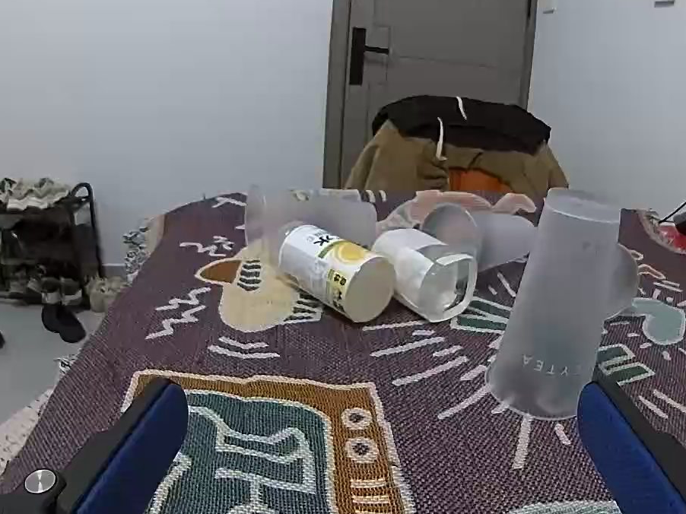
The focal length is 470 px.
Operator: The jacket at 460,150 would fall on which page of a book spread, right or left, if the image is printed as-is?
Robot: Right.
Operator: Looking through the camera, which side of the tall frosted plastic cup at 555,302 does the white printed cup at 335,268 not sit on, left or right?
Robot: Right.
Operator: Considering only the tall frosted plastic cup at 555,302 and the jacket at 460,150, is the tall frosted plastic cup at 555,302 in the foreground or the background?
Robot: The foreground.
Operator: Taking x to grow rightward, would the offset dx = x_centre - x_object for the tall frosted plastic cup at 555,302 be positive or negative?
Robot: Negative.
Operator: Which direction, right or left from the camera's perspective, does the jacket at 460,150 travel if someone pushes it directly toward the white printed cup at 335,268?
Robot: Left.
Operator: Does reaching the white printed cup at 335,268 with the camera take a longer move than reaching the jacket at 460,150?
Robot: No.
